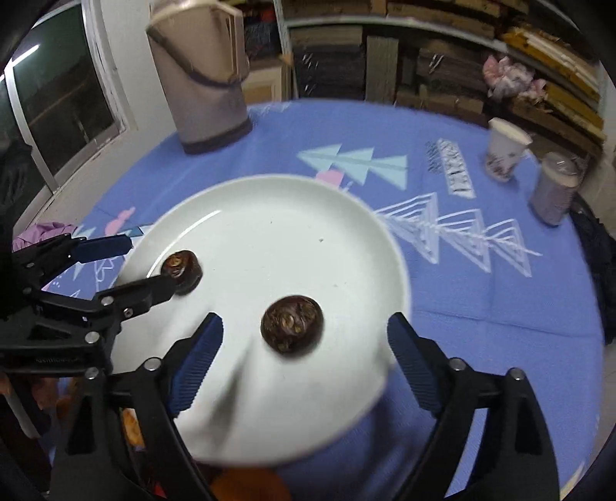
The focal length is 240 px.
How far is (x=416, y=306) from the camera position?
17.2 cm

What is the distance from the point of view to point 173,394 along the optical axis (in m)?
0.058

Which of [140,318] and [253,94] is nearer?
[140,318]

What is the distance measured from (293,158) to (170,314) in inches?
10.44

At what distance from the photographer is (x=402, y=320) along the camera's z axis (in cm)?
10.0

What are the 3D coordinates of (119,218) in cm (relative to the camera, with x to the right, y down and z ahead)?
(-31.6, -6.0, 31.1)

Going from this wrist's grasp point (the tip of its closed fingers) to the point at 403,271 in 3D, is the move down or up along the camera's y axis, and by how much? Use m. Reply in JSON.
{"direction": "up", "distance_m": 0.025}

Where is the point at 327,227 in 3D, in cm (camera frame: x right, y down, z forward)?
(2.2, -2.5, 21.9)

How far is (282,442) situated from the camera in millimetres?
103

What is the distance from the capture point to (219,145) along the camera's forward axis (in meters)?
0.397

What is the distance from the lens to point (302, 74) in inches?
41.35

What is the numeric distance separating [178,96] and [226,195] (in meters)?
0.266

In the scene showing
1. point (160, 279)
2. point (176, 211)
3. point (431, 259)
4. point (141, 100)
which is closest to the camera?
point (160, 279)

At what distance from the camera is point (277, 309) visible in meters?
0.153

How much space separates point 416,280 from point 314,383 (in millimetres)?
119

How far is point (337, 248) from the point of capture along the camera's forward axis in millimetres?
205

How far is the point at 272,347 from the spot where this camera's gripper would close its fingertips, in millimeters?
40

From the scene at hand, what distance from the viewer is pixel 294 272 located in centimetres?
19.9

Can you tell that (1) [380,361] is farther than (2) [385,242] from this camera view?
No

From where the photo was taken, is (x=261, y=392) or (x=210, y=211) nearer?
(x=261, y=392)

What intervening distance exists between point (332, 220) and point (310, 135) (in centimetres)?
23.3

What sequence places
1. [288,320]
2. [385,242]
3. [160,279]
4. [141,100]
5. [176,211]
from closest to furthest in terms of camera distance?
[160,279] → [288,320] → [385,242] → [176,211] → [141,100]

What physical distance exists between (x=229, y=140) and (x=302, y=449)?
1.532 ft

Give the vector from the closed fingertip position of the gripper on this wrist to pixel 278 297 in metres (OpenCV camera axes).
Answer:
(-0.022, -0.002, 0.057)

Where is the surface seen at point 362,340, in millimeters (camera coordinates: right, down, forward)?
(39, 58, 149)

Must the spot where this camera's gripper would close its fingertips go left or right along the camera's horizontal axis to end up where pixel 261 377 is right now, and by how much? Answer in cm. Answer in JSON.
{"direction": "left", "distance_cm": 3.1}

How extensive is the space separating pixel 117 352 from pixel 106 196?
0.401 m
